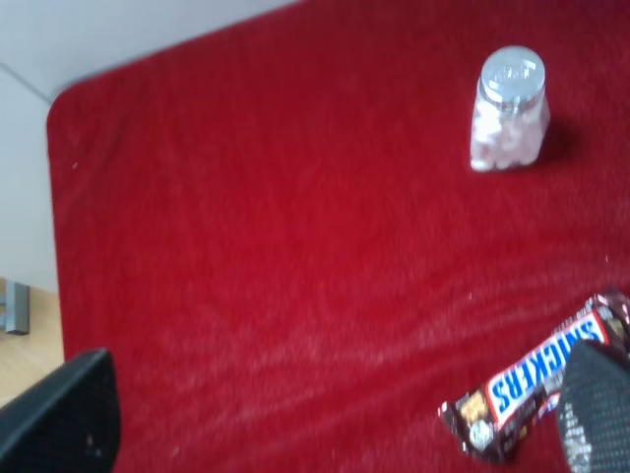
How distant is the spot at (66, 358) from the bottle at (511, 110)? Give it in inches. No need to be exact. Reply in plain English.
The bottle at (511, 110) and the spot at (66, 358) sit about 12 inches from each other.
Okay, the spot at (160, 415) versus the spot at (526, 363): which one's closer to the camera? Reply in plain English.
Measured from the camera, the closer of the spot at (160, 415) and the spot at (526, 363) is the spot at (526, 363).
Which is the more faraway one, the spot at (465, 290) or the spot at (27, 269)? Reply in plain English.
Depth comparison of the spot at (465, 290) and the spot at (27, 269): the farther is the spot at (27, 269).
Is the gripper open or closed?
The gripper is open, with its fingers wide apart.
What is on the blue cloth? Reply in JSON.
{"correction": "The cloth is red, not blue", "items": ["a candy bar", "a small clear container with a silvery lid"]}
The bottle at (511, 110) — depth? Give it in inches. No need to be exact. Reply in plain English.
The picture puts the bottle at (511, 110) at a depth of 12 inches.
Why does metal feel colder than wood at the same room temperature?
Metal conducts heat away from your skin faster than wood does.
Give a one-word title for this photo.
Snack
